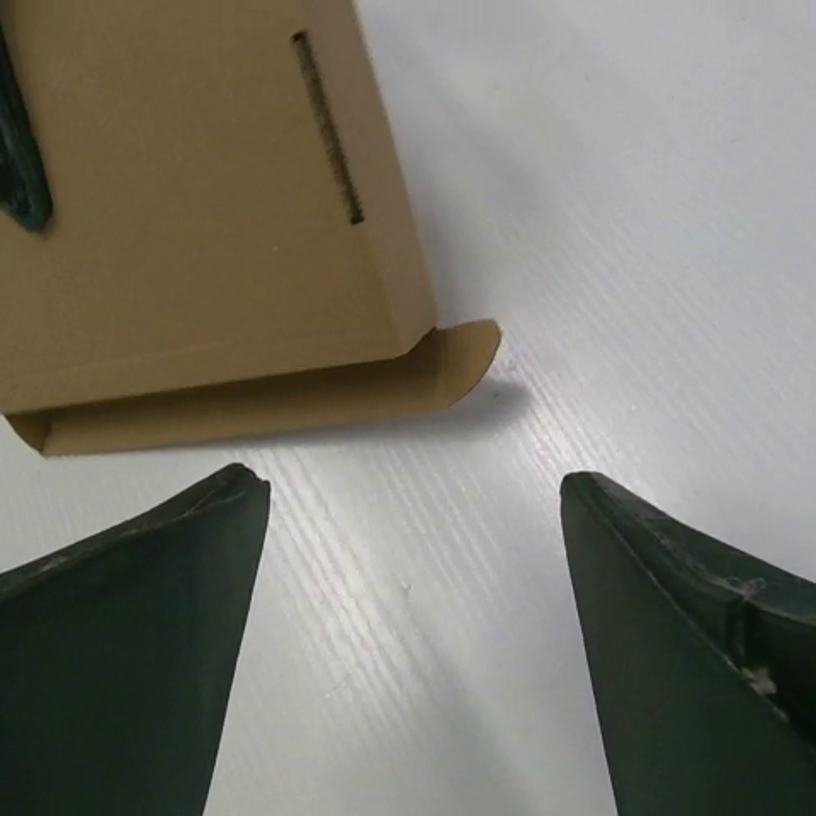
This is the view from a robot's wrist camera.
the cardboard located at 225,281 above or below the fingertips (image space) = Above.
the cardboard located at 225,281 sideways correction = 6.1cm left.
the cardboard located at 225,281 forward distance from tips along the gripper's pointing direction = 8.5cm.
